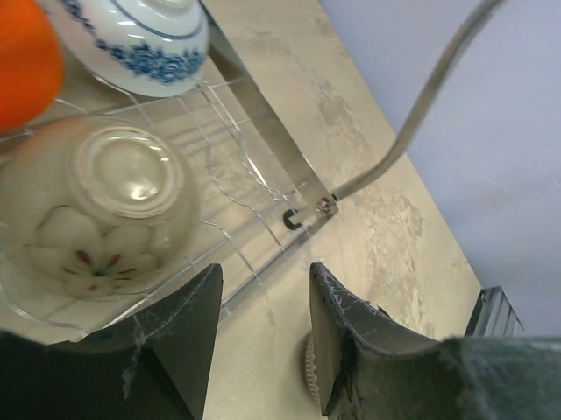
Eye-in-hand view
Q: closer one? the spot at pixel (56, 48) / the spot at pixel (209, 103)
[A] the spot at pixel (56, 48)
[B] the spot at pixel (209, 103)
A: [A]
Q: What is the depth value of the spot at pixel (482, 323)?
[A] 1108 millimetres
[B] 316 millimetres
[C] 591 millimetres
[D] 2075 millimetres
A: [C]
Q: depth check: the spot at pixel (473, 61) vs the spot at pixel (450, 368), which is farther
[A] the spot at pixel (450, 368)
[B] the spot at pixel (473, 61)
A: [B]
Q: Checking: how far is the spot at pixel (487, 321) from my camera right now?
[A] 594 millimetres
[B] 1604 millimetres
[C] 976 millimetres
[D] 2635 millimetres
A: [A]
Q: How far does the spot at pixel (70, 318) lie from the point of view of this shot?
[A] 225 millimetres
[B] 128 millimetres
A: [A]
Q: The spot at pixel (56, 48) is how far from the spot at pixel (70, 318)?
[A] 89 millimetres
[B] 45 millimetres
[C] 175 millimetres
[D] 23 millimetres
A: [C]
